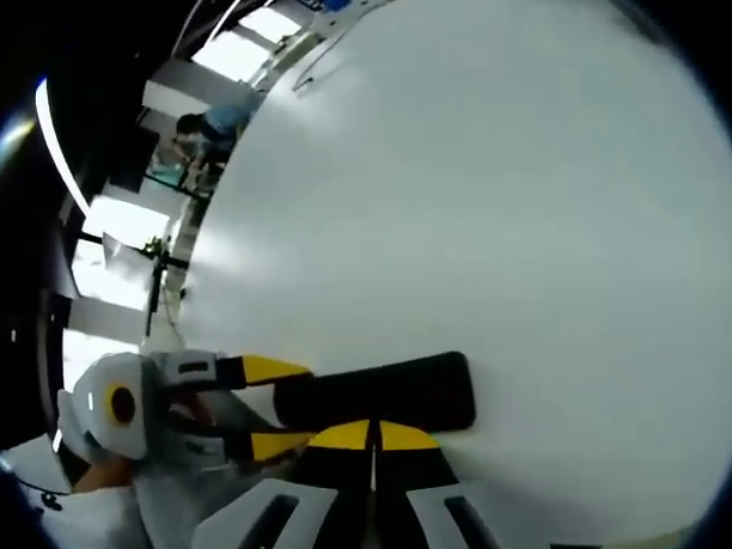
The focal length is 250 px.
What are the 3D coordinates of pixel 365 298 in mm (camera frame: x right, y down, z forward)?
(0, 16, 166)

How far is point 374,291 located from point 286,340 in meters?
0.101

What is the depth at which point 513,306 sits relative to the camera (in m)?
0.106

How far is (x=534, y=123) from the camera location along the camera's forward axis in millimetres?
118

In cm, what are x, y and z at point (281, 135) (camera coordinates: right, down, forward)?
(-16.0, -26.8, 41.3)

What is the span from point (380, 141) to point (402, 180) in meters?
0.062

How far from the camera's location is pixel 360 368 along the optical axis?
152 millimetres

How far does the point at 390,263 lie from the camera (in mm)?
161

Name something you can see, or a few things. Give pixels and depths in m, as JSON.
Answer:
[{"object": "remote", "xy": [382, 391], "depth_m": 0.124}, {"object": "table", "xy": [489, 170], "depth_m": 0.133}]

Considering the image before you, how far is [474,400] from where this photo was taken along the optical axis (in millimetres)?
103

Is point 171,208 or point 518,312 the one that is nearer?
point 518,312

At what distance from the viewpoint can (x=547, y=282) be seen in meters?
0.098

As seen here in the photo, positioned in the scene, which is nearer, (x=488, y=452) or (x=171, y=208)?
(x=488, y=452)

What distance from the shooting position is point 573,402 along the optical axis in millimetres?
72

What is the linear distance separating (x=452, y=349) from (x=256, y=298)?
22.6cm

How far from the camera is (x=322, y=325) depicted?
185 mm

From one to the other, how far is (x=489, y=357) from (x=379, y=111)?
0.247 meters

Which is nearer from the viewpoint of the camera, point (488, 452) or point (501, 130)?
point (488, 452)
